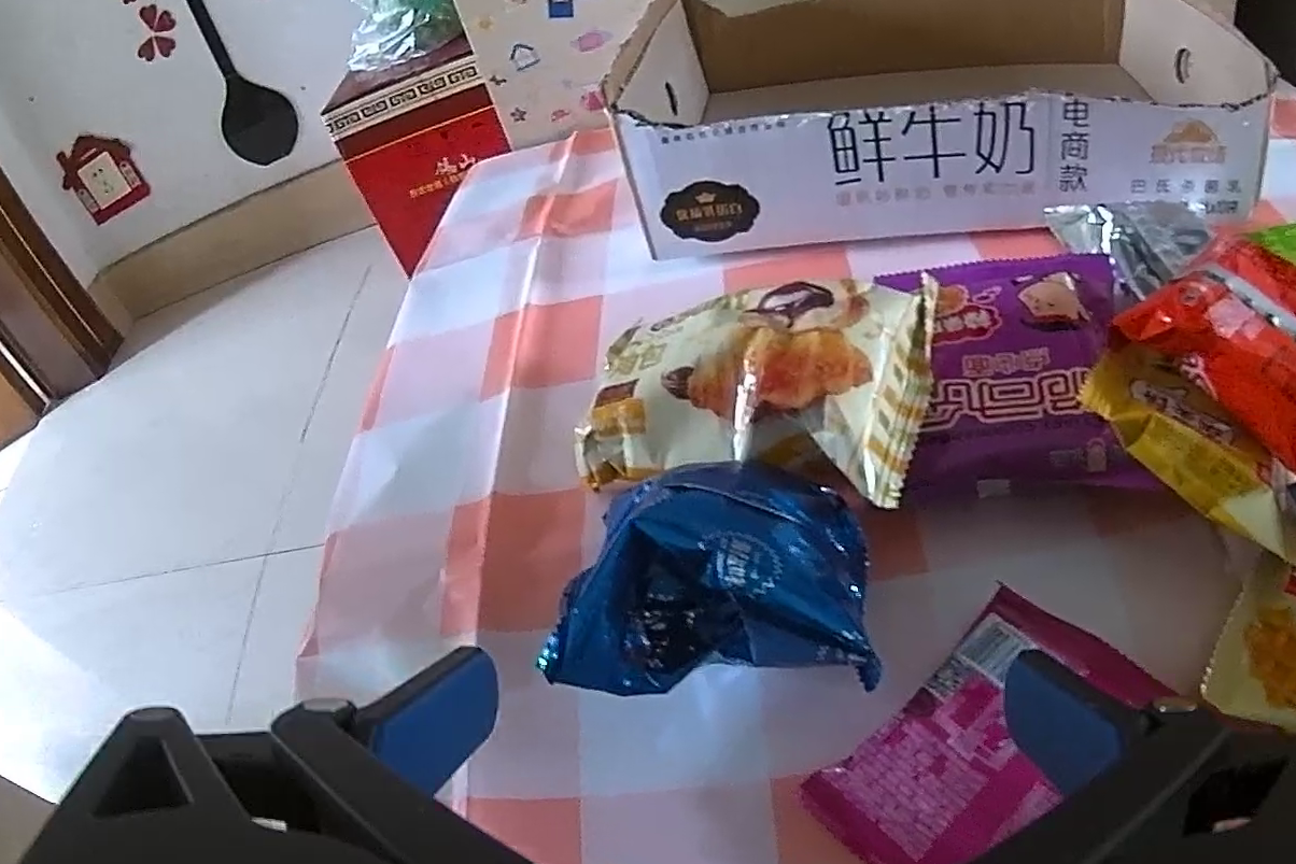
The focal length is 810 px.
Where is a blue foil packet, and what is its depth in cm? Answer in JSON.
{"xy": [708, 594], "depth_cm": 18.5}
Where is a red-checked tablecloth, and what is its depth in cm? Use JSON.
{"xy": [462, 411], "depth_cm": 32.2}
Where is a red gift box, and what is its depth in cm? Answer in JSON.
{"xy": [407, 154], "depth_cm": 66.7}
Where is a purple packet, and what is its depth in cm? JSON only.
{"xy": [1020, 391], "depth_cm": 23.7}
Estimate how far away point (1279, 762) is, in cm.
7.4
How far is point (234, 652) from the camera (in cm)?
62.6
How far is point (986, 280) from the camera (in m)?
0.273
